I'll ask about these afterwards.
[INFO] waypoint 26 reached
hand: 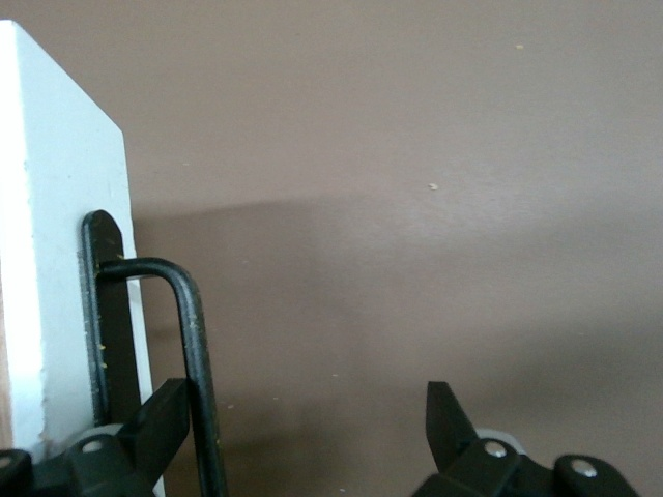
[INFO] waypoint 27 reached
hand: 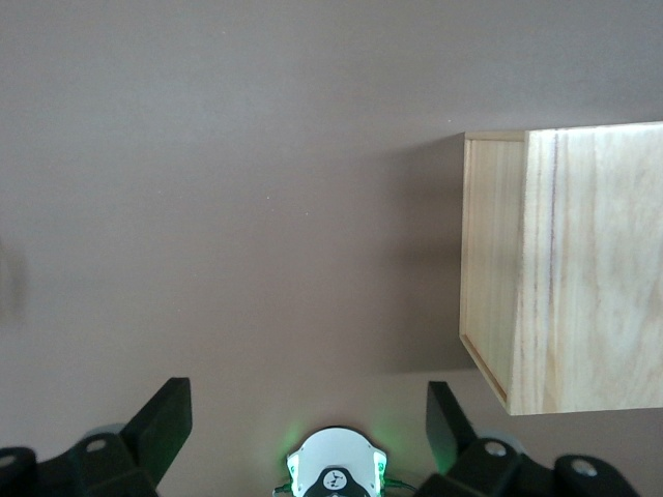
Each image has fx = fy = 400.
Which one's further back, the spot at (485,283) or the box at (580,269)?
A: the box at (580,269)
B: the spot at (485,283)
B
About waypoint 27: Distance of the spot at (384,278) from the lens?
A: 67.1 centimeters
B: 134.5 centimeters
A
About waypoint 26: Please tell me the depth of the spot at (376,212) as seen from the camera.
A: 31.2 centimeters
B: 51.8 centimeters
A
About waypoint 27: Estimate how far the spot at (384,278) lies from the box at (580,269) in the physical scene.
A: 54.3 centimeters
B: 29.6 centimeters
B
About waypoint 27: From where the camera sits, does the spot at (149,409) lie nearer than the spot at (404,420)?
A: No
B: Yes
B
